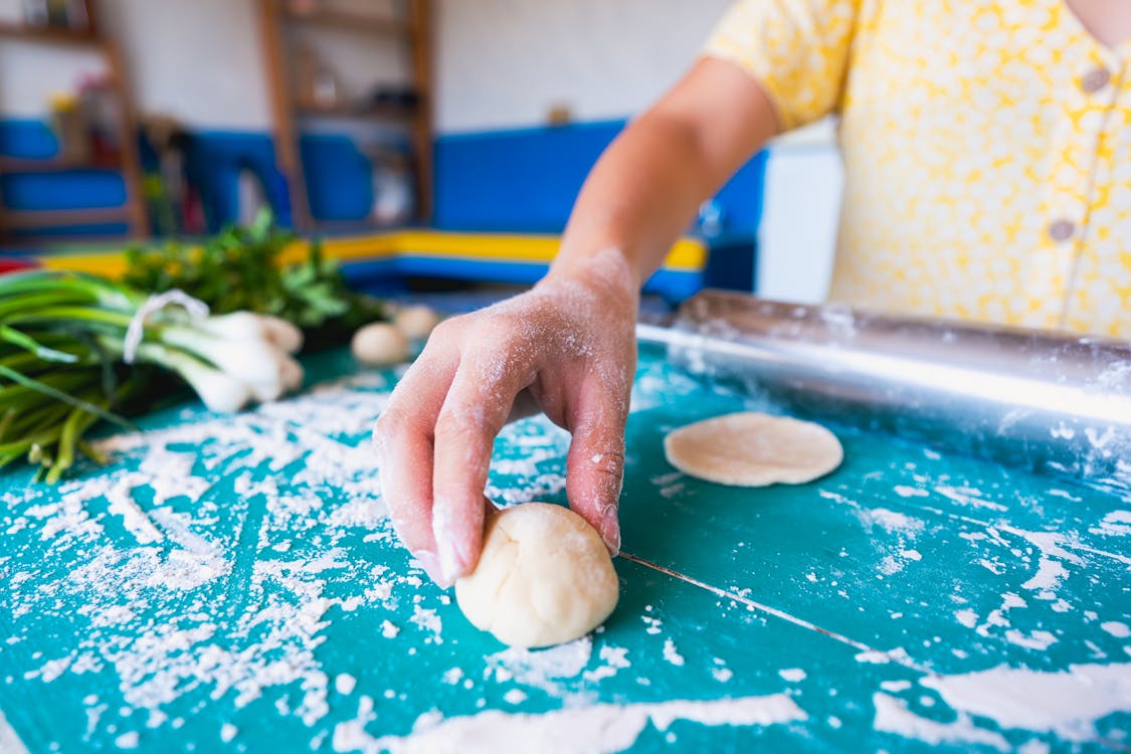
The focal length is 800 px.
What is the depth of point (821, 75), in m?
0.626
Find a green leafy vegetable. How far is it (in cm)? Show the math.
Position in the image: (255, 278)
Opposite edges: (127, 251), (380, 303)
Apparent size = √((380 − 127)² + (303 − 251)²) = 258 px
Actual size ≈ 24.0 cm
Depth = focal length × actual size / apparent size = 800 × 24.0 / 258 = 74.4 cm
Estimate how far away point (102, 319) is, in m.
0.618
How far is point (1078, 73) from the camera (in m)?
0.521
